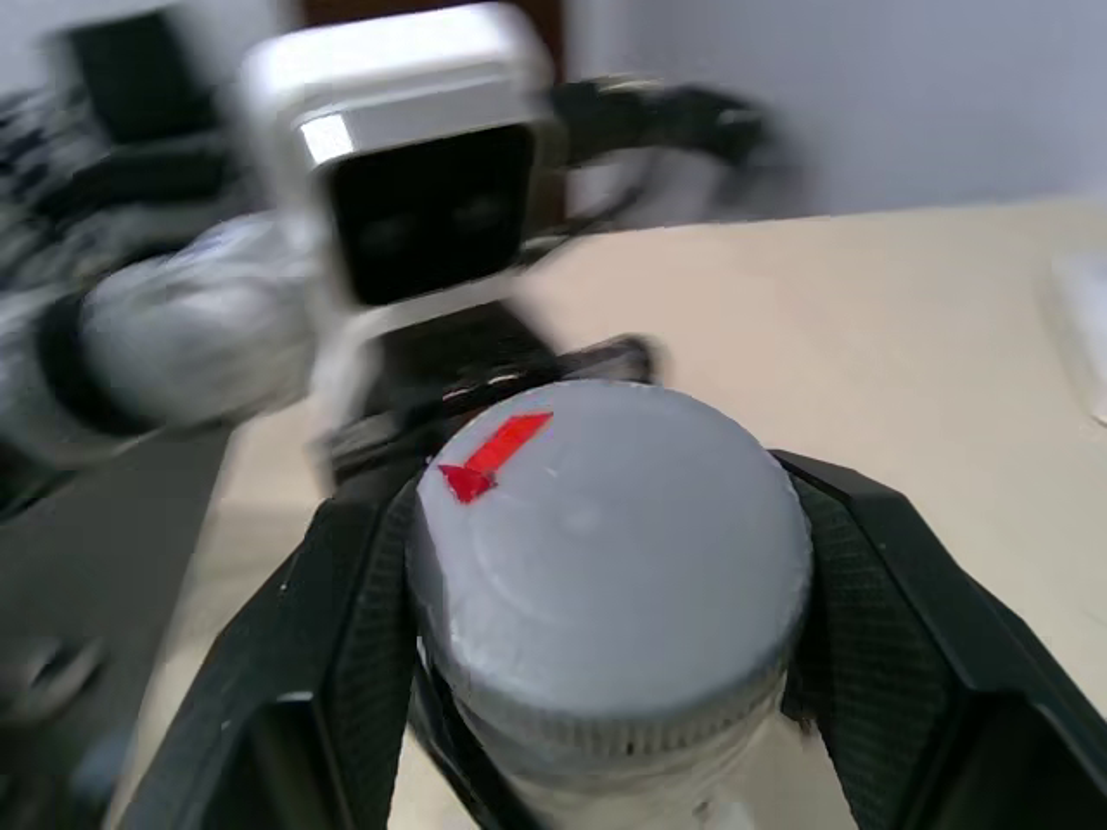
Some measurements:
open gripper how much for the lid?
Approximately 4 centimetres.
